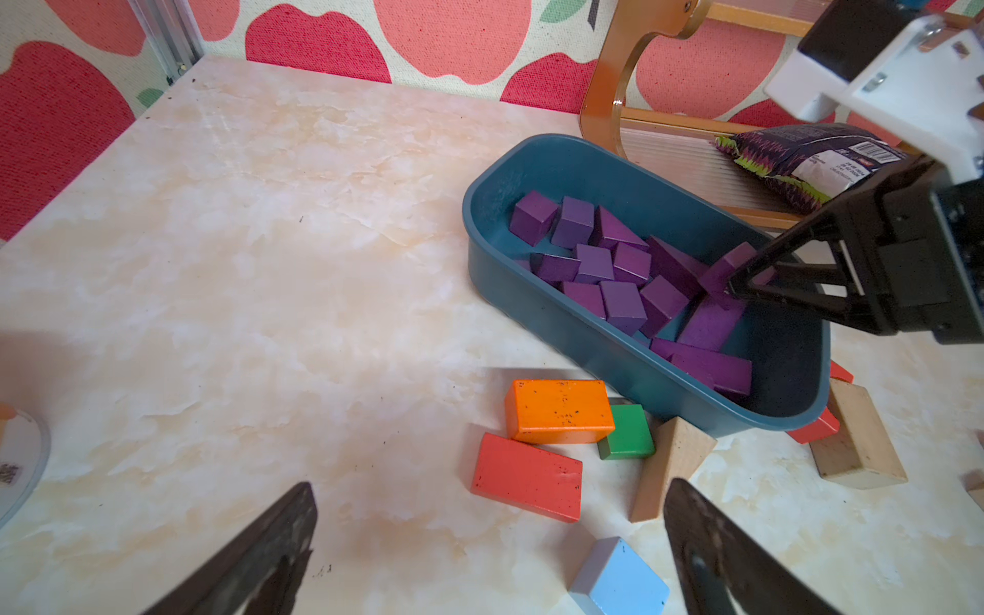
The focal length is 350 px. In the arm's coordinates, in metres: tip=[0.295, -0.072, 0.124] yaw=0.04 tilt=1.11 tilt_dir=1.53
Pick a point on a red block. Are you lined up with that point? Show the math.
Red block: pixel (527, 476)
Going straight down, the gripper lands at: (454, 533)
Error right in the image ≈ 0.038 m
Error up in the image ≈ 0.024 m
Image right, in the arm's axes = (cos(yaw), sin(yaw)) = (cos(0.04), sin(0.04)) = (0.999, 0.040)
Image up, in the arm's axes = (-sin(yaw), cos(yaw)) = (-0.040, 0.999)
Move = error right × image right + error up × image up = 0.038 × (0.999, 0.040) + 0.024 × (-0.040, 0.999) = (0.037, 0.025) m
New position = tip + move = (0.295, -0.072) + (0.037, 0.025) = (0.332, -0.047) m
Length of the move = √(0.037² + 0.025²) = 0.045 m
Lined up (within 0.02 m)? 0.045 ≥ 0.02, so no
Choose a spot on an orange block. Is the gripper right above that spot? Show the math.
Orange block: pixel (559, 409)
Going straight down, the gripper lands at: (454, 533)
Error right in the image ≈ 0.057 m
Error up in the image ≈ 0.057 m
Image right, in the arm's axes = (cos(yaw), sin(yaw)) = (cos(0.04), sin(0.04)) = (0.999, 0.040)
Image up, in the arm's axes = (-sin(yaw), cos(yaw)) = (-0.040, 0.999)
Move = error right × image right + error up × image up = 0.057 × (0.999, 0.040) + 0.057 × (-0.040, 0.999) = (0.055, 0.059) m
New position = tip + move = (0.295, -0.072) + (0.055, 0.059) = (0.350, -0.013) m
Length of the move = √(0.055² + 0.059²) = 0.081 m
Lined up (within 0.02 m)? 0.081 ≥ 0.02, so no
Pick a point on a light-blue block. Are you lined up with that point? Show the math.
Light-blue block: pixel (617, 581)
Going straight down, the gripper lands at: (454, 533)
Error right in the image ≈ 0.075 m
Error up in the image ≈ -0.019 m
Image right, in the arm's axes = (cos(yaw), sin(yaw)) = (cos(0.04), sin(0.04)) = (0.999, 0.040)
Image up, in the arm's axes = (-sin(yaw), cos(yaw)) = (-0.040, 0.999)
Move = error right × image right + error up × image up = 0.075 × (0.999, 0.040) + (-0.019) × (-0.040, 0.999) = (0.076, -0.016) m
New position = tip + move = (0.295, -0.072) + (0.076, -0.016) = (0.371, -0.088) m
Length of the move = √(0.076² + (-0.016)²) = 0.078 m
Lined up (within 0.02 m)? 0.078 ≥ 0.02, so no
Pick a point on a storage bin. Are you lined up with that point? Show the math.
Storage bin: pixel (559, 330)
Going straight down, the gripper lands at: (454, 533)
Error right in the image ≈ 0.061 m
Error up in the image ≈ 0.105 m
Image right, in the arm's axes = (cos(yaw), sin(yaw)) = (cos(0.04), sin(0.04)) = (0.999, 0.040)
Image up, in the arm's axes = (-sin(yaw), cos(yaw)) = (-0.040, 0.999)
Move = error right × image right + error up × image up = 0.061 × (0.999, 0.040) + 0.105 × (-0.040, 0.999) = (0.057, 0.107) m
New position = tip + move = (0.295, -0.072) + (0.057, 0.107) = (0.352, 0.035) m
Length of the move = √(0.057² + 0.107²) = 0.121 m
Lined up (within 0.02 m)? 0.121 ≥ 0.02, so no
